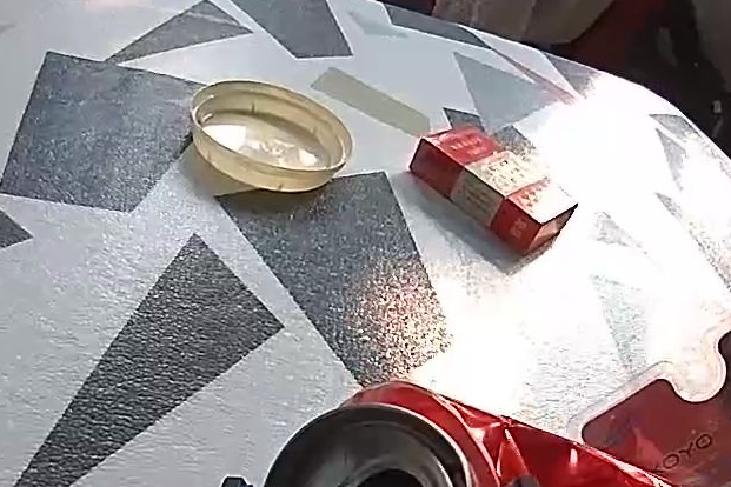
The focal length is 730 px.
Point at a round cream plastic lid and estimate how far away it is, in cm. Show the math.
Position in the image: (259, 132)
Edge pixels: (190, 112), (347, 160)
Size in pixels = sqrt((347 - 190)**2 + (160 - 112)**2) = 164 px
Real size ~ 9.1 cm
Depth = focal length * real size / size in pixels = 730 * 9.1 / 164 = 40.5 cm
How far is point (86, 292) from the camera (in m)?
0.264
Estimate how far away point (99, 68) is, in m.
0.389
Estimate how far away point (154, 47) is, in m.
0.431
